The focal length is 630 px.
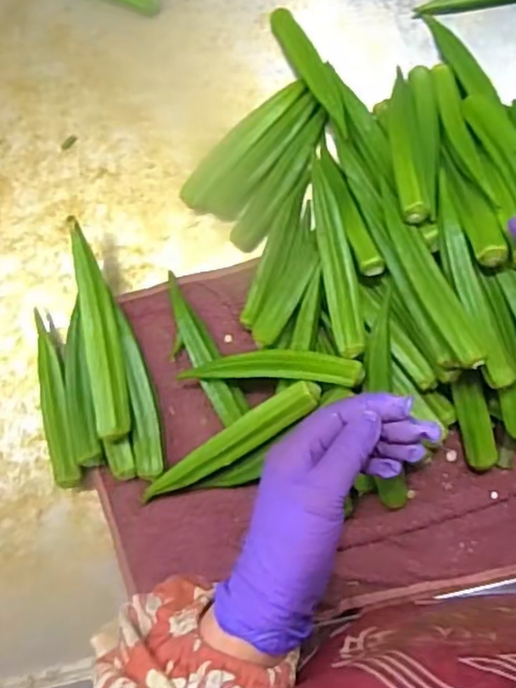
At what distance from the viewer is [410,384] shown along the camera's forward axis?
45.0 centimetres

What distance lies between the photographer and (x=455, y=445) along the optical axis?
47.0 cm

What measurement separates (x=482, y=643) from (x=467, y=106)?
0.350 meters

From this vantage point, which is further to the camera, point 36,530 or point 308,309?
point 36,530

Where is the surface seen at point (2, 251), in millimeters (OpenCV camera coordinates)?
(-213, -79, 548)

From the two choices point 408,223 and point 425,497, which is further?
point 425,497

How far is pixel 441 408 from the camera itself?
0.455 m

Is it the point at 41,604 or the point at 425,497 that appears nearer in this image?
the point at 425,497

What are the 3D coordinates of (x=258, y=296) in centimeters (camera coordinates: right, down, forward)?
(0.2, -3.8, 48.7)

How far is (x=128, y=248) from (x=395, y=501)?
0.293 meters

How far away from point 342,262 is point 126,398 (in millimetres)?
190

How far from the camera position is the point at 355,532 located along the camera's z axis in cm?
46.8

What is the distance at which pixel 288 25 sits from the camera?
0.508 meters

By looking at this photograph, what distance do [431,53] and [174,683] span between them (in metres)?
0.471

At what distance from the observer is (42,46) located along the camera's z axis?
1.846ft

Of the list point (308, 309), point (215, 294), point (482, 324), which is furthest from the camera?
point (215, 294)

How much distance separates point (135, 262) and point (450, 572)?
34.2cm

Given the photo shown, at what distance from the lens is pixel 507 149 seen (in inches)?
16.44

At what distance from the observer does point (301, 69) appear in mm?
500

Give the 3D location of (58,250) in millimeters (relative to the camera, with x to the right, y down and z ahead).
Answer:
(-165, -80, 542)

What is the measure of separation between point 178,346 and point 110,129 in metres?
0.204

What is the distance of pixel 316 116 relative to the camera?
0.498 m

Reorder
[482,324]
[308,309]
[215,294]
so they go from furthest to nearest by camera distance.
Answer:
[215,294]
[308,309]
[482,324]
